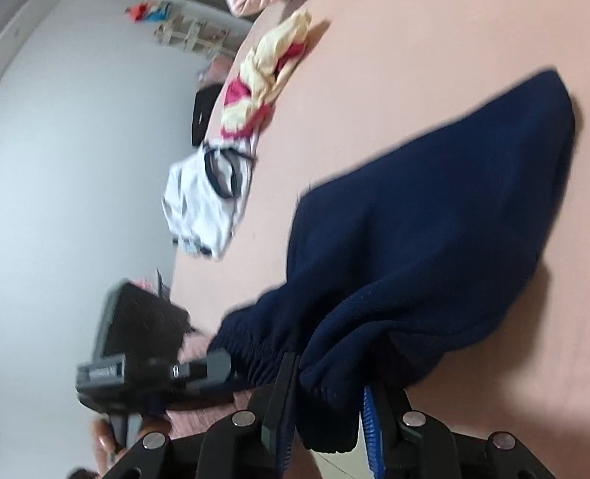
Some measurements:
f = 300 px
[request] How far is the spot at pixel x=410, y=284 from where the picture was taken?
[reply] 112 mm
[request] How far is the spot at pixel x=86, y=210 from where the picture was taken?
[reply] 1790 mm
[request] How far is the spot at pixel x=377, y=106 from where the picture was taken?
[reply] 279 mm
